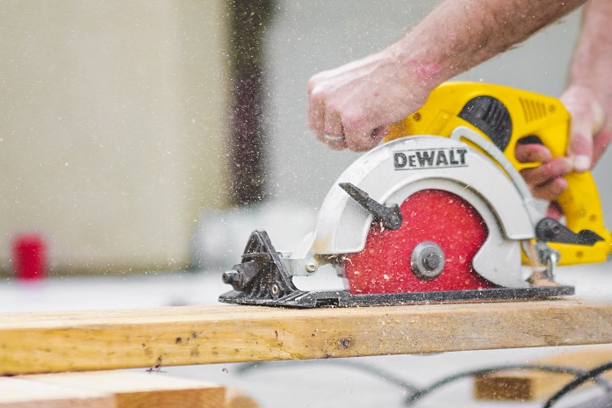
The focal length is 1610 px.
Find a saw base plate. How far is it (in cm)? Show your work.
Location: (400, 297)
Endpoints: (222, 300), (572, 292)
Size in the image = √((572 − 222)² + (300 − 292)²) = 350 px
Actual size ≈ 29.6 cm
Depth = focal length × actual size ÷ size in the image = 1610 × 29.6 ÷ 350 = 136.2 cm
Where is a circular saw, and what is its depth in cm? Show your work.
Location: (440, 214)
Endpoints: (220, 296), (587, 173)
Size in the image = √((587 − 220)² + (296 − 173)²) = 387 px
Actual size ≈ 34.3 cm
Depth = focal length × actual size ÷ size in the image = 1610 × 34.3 ÷ 387 = 142.7 cm
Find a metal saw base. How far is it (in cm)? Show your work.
Location: (281, 289)
Endpoints: (223, 278), (568, 295)
Size in the image = √((568 − 223)² + (295 − 278)²) = 345 px
Actual size ≈ 29.8 cm
Depth = focal length × actual size ÷ size in the image = 1610 × 29.8 ÷ 345 = 139.1 cm
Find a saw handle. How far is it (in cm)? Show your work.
Location: (504, 134)
Endpoints: (441, 85), (611, 236)
Size in the image = √((611 − 441)² + (236 − 85)²) = 227 px
Actual size ≈ 20.9 cm
Depth = focal length × actual size ÷ size in the image = 1610 × 20.9 ÷ 227 = 148.2 cm
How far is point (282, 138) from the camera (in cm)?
148.7
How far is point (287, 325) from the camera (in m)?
1.251
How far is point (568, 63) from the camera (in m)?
1.620
